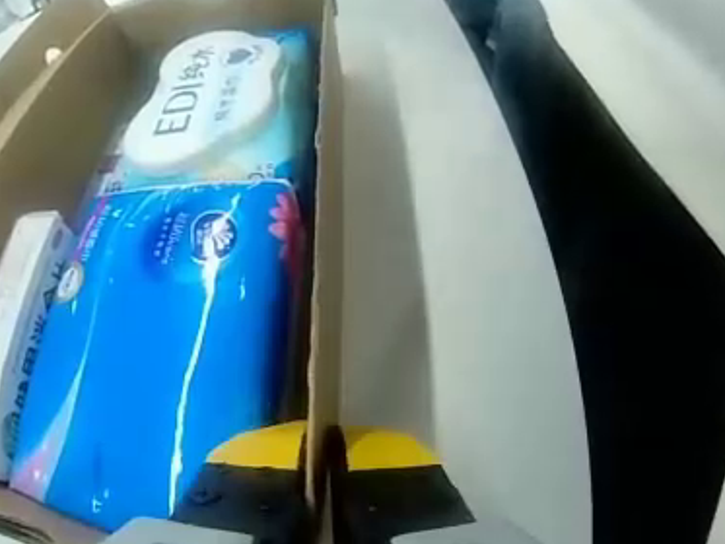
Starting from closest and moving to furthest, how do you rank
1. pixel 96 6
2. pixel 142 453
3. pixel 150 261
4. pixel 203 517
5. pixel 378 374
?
pixel 203 517 < pixel 142 453 < pixel 150 261 < pixel 378 374 < pixel 96 6

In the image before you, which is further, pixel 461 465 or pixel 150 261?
pixel 461 465

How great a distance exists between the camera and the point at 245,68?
178mm

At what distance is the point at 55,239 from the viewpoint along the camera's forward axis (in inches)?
5.40

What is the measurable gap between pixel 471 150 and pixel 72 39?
11.44 inches

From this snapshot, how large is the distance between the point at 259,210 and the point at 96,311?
6.9 centimetres

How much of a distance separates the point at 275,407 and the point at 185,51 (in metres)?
0.195

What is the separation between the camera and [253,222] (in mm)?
137

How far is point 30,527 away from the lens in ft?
0.233

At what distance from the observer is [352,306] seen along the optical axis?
0.612ft

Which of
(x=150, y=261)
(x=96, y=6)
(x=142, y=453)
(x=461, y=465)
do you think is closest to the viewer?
(x=142, y=453)

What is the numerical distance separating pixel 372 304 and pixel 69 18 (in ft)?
0.944

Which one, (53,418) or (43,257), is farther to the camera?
(43,257)

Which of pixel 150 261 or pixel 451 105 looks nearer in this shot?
pixel 150 261

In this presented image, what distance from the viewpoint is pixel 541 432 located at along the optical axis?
0.153 meters

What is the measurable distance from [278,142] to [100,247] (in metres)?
0.085

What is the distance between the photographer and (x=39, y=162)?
153 mm

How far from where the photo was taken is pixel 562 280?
19.7 centimetres

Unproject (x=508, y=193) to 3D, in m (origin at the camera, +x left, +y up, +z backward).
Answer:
(-0.080, 0.041, -0.212)

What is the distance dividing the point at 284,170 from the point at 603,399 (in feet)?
0.594

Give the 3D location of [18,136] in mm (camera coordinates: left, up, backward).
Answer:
(161, 62, -136)

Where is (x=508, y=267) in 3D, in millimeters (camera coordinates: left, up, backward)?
(-71, 2, -191)

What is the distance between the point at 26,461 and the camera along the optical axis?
0.095m
